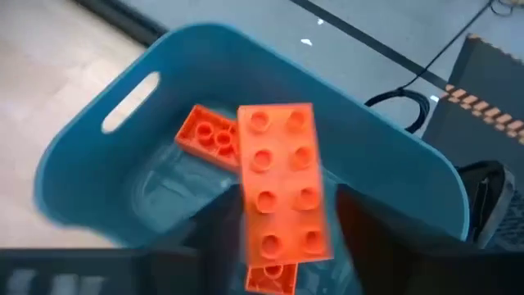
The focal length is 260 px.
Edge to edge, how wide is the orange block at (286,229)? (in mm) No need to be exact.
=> about 31 millimeters
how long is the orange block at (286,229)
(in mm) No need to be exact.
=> about 62 millimeters
